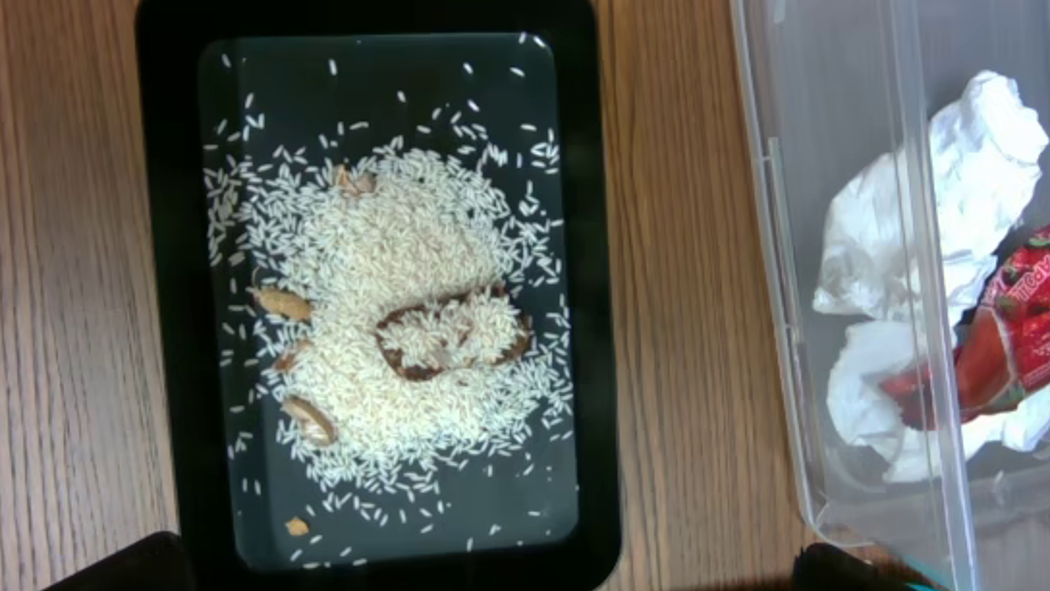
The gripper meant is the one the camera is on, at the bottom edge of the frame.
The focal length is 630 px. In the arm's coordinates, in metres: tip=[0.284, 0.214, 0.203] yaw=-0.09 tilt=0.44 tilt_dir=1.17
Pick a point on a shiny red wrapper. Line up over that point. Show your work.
Shiny red wrapper: at (1039, 333)
Where the gripper would land: (430, 403)
Offset right in the image ≈ 0.292 m
Offset up in the image ≈ 0.037 m
Image right, in the arm's axes = (cos(yaw), sin(yaw)) = (cos(-0.09), sin(-0.09)) = (0.996, -0.090)
Image up, in the arm's axes = (-sin(yaw), cos(yaw)) = (0.090, 0.996)
Move = offset right × image right + offset up × image up = 0.292 × (0.996, -0.090) + 0.037 × (0.090, 0.996) = (0.294, 0.011) m
Target = tip + move = (0.284, 0.214) + (0.294, 0.011) = (0.578, 0.225) m
Distance to move = √(0.294² + 0.011²) = 0.294 m
Lined up before the move (within 0.02 m)? 0.294 ≥ 0.02, so no
